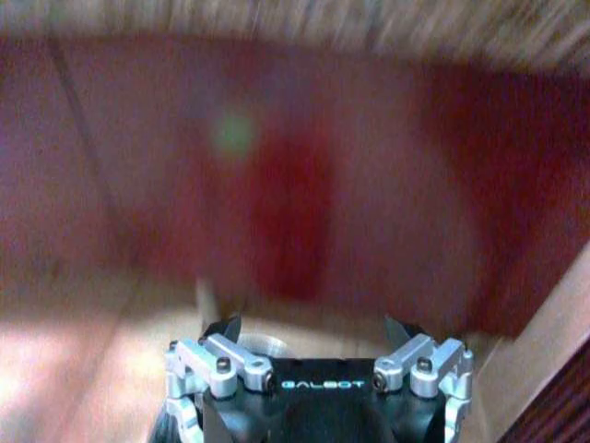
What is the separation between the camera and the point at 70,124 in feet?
1.388

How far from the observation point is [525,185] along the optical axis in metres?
0.391

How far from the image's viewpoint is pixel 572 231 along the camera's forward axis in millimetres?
420

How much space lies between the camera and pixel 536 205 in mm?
406

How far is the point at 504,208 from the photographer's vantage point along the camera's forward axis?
41.6cm
